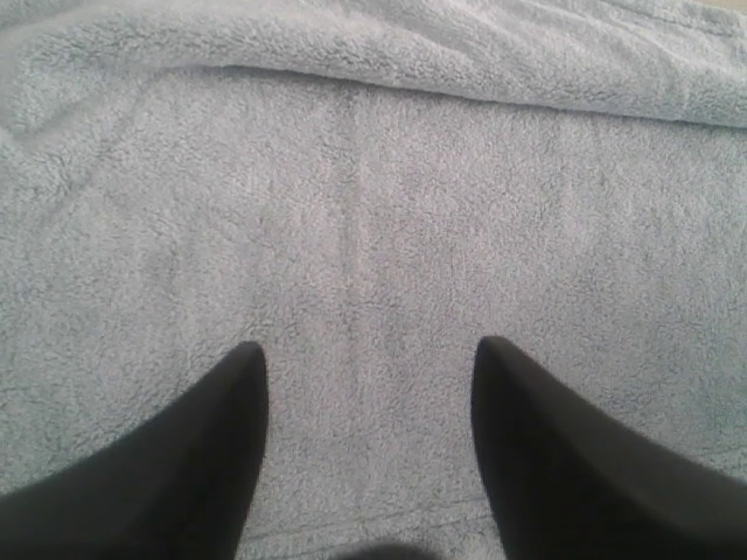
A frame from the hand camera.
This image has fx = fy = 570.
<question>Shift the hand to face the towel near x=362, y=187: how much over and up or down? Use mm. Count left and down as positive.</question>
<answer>(5, -15)</answer>
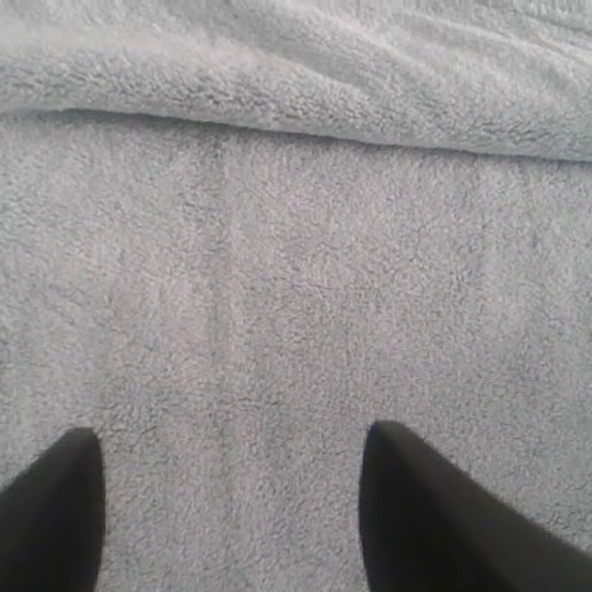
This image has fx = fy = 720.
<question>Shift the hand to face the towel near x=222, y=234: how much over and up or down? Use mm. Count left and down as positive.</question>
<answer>(5, -15)</answer>
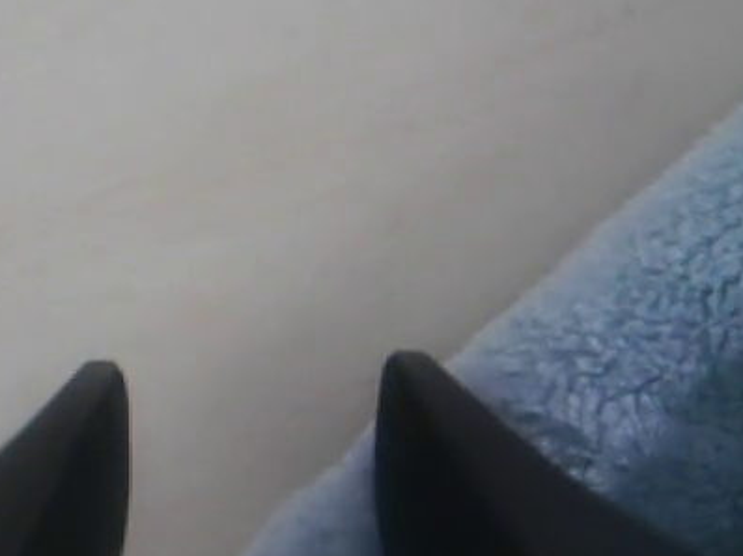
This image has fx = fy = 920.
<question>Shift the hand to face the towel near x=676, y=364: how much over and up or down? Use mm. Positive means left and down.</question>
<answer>(-51, -14)</answer>
